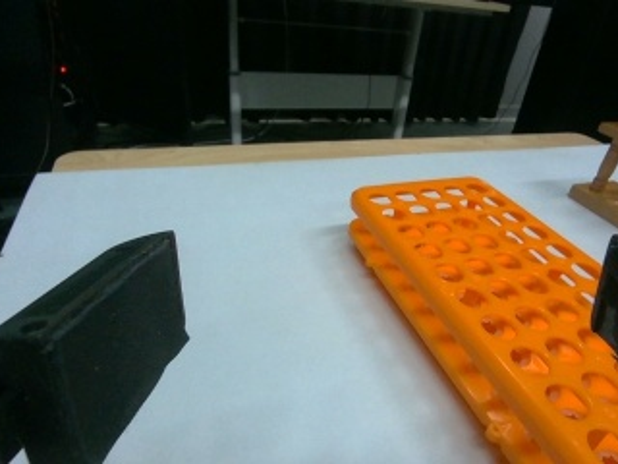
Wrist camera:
1. which is deeper the orange rack seen at [479, 290] or the spot at pixel [354, 242]
Answer in JSON.
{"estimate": "spot at pixel [354, 242]"}
2. Guess how far the spot at pixel [180, 37] is from the lens. [cm] Answer in JSON.
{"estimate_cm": 151.5}
3. How far is the orange rack seen at [479, 290] located from the spot at pixel [0, 271], in cm? Answer in JSON.
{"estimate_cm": 30.2}
4. Between the spot at pixel [0, 271] and the spot at pixel [2, 101], which is nearer the lens? Answer in JSON.
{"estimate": "spot at pixel [0, 271]"}
5. Please compute the straight-line distance between the spot at pixel [180, 37] and the spot at pixel [354, 242]. [cm] Answer in JSON.
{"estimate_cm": 146.2}
